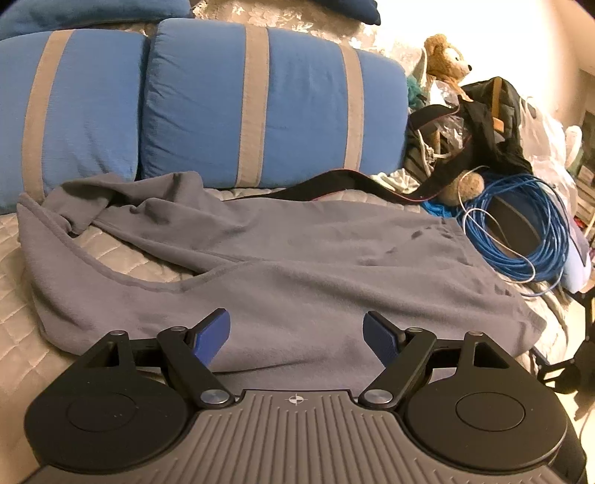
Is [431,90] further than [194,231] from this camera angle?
Yes

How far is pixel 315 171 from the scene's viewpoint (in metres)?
0.533

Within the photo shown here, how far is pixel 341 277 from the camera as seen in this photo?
306mm

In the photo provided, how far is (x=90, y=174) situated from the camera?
339mm

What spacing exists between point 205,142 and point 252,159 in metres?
0.092

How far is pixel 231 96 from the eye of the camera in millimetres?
410

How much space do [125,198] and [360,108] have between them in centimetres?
48.1

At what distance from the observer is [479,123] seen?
56.2cm

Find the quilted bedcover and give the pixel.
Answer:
(22, 320)

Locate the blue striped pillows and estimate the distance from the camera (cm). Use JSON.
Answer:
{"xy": [268, 104], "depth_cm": 44.2}

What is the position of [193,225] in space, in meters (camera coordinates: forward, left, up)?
(0.336, 0.130, 0.032)

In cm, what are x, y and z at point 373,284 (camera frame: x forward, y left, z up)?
(31.4, -9.1, -4.0)

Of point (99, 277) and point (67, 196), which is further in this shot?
point (67, 196)

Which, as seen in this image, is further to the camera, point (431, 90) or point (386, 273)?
point (431, 90)

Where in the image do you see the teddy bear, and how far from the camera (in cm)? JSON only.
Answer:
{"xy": [448, 59], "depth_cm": 70.9}

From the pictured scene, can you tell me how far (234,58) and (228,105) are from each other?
0.092 m

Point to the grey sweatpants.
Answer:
(283,260)

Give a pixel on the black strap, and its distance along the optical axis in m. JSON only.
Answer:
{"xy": [335, 186], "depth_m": 0.516}

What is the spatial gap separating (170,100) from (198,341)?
0.424 m

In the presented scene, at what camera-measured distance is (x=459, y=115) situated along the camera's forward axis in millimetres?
576

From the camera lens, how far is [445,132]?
1.936ft

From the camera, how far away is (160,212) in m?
0.328
